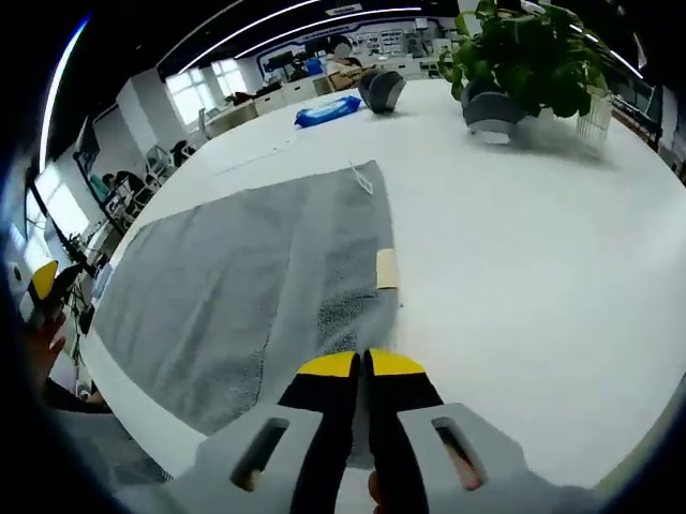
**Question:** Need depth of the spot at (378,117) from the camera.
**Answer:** ~0.442m.

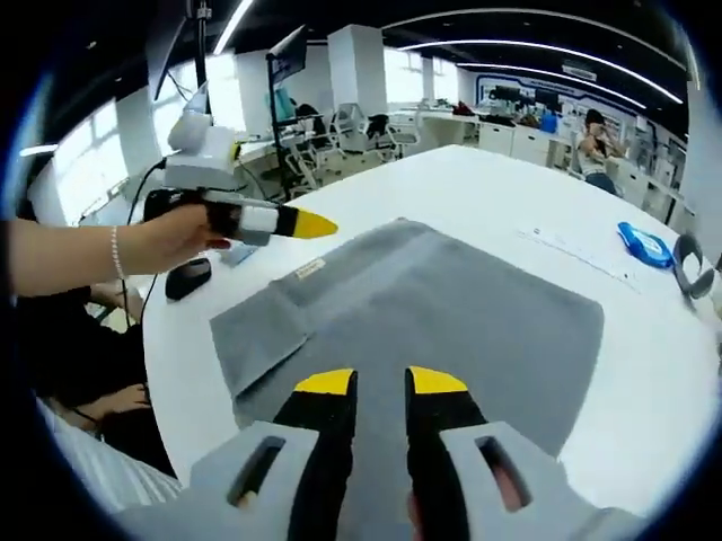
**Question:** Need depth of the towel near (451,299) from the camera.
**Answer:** ~0.256m.

